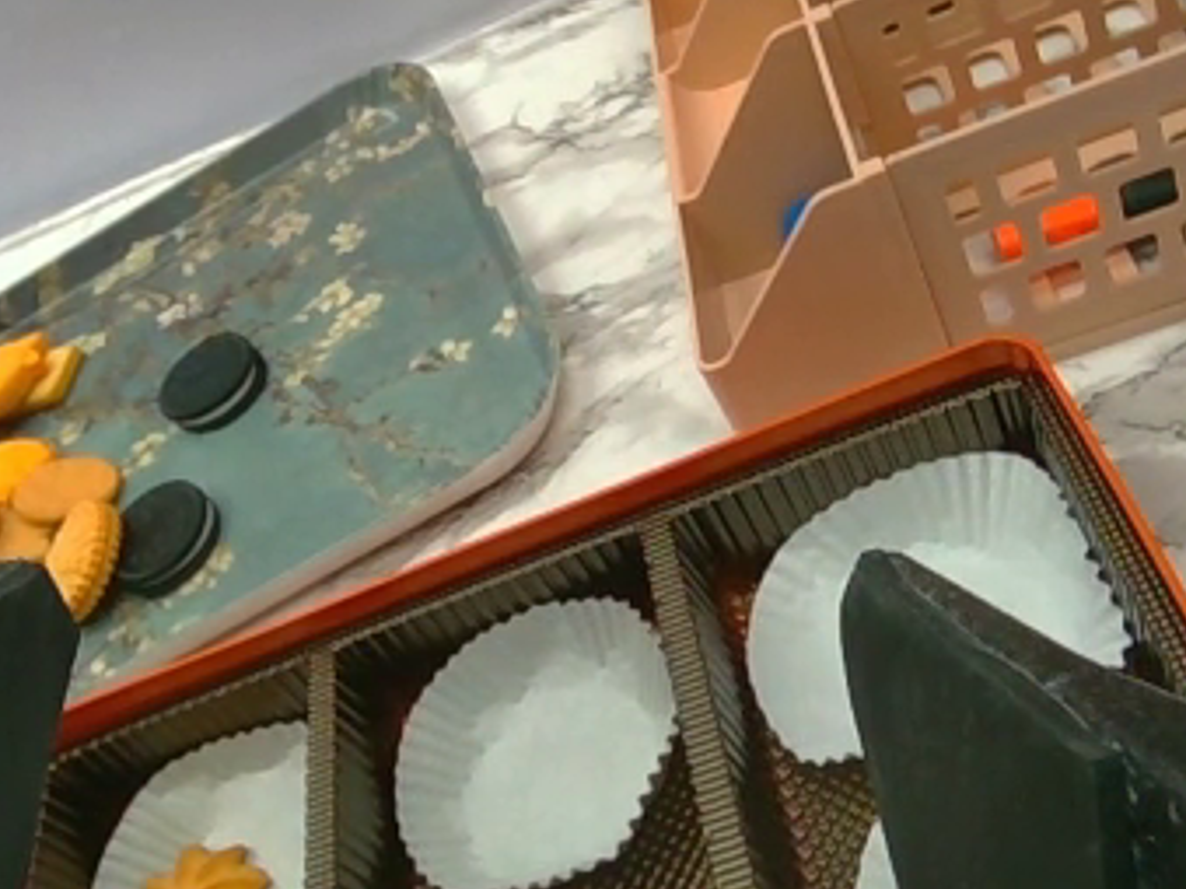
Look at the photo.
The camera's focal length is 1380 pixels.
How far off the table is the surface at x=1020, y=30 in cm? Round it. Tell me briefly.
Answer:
It's 6 cm up.
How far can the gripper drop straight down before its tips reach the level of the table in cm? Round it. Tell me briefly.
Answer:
The tips are 21 cm up.
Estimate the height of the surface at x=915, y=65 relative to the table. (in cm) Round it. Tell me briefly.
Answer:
It's 6 cm up.
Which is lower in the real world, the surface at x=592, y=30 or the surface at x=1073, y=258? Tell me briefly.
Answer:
The surface at x=592, y=30 is lower.
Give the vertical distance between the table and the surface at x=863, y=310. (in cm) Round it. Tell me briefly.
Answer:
Its height is 5 cm.
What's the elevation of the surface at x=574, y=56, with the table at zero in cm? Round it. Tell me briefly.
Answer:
Its height is 0 cm.
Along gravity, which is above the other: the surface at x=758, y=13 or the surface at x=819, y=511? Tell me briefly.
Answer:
It's the surface at x=758, y=13.
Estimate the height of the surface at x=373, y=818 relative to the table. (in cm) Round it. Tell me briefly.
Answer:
Its height is 3 cm.
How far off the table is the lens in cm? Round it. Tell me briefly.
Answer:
It's 32 cm up.
